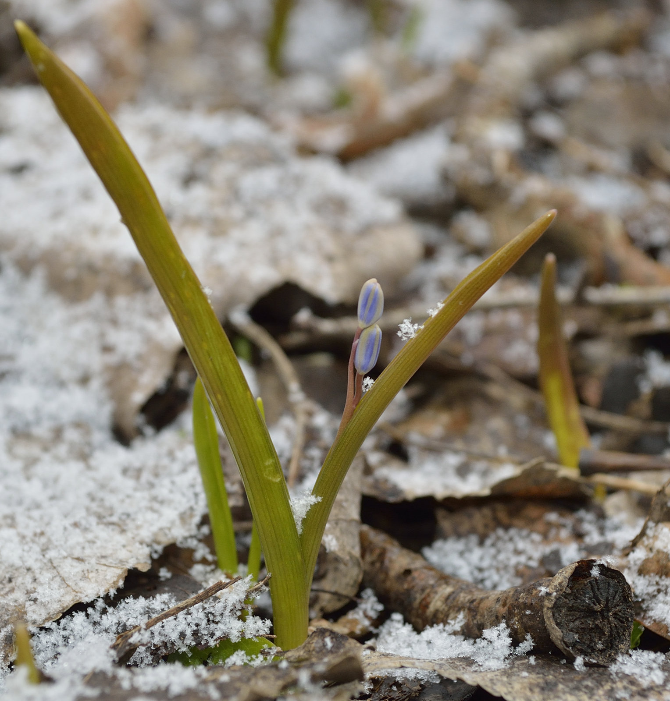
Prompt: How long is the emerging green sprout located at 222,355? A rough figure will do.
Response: 10 cm

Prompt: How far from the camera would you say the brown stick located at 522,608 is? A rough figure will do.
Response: 14 cm

